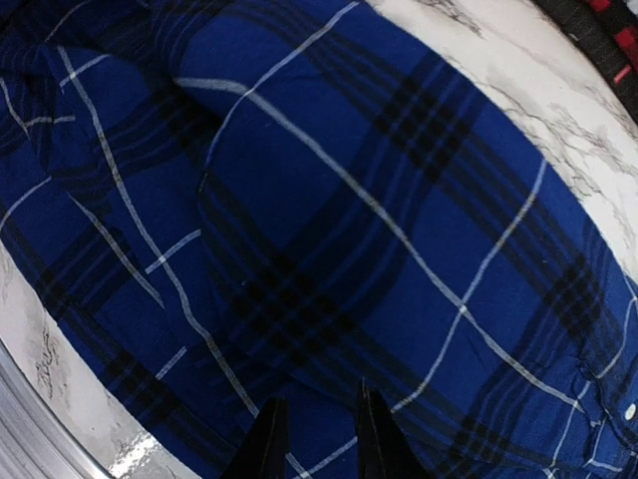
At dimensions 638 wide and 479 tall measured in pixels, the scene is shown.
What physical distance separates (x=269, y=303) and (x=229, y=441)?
0.07m

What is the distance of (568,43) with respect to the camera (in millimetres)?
222

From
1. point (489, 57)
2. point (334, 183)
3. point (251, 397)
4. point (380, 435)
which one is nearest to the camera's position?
point (380, 435)

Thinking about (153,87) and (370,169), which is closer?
(370,169)

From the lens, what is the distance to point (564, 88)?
21.0cm

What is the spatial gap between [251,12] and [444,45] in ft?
0.48

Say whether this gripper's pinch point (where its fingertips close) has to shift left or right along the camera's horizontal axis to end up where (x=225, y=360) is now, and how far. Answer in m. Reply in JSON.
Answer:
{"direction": "left", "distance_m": 0.040}

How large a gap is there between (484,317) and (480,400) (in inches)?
1.82

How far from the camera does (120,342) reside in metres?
0.14

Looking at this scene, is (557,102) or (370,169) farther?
(557,102)

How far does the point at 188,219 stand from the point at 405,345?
10.9 cm

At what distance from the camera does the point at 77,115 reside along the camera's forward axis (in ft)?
0.52

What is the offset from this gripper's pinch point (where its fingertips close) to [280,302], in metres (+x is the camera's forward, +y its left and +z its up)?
(0.036, 0.013, 0.026)

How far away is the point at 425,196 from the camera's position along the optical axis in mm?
144

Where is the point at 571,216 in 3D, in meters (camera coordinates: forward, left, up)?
(0.148, -0.141, 0.011)

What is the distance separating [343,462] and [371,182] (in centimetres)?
13.0

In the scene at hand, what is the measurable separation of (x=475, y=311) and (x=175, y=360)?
0.14m

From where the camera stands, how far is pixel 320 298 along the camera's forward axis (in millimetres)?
129

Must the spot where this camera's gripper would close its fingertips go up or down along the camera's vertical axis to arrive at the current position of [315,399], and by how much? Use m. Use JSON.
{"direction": "down", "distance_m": 0.022}

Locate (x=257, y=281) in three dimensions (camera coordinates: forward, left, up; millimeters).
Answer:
(129, 20, -17)

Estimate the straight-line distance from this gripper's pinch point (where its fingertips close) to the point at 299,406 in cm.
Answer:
5.7

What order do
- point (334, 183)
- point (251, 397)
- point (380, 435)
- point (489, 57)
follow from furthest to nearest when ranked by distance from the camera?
point (489, 57) > point (251, 397) > point (334, 183) > point (380, 435)

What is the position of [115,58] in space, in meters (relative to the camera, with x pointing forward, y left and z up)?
(0.158, 0.113, 0.103)

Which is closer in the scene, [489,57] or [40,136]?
[40,136]

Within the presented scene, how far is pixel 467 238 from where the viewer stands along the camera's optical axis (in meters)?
0.15

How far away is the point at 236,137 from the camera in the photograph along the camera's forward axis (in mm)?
120

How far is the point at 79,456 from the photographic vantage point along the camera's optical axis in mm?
141
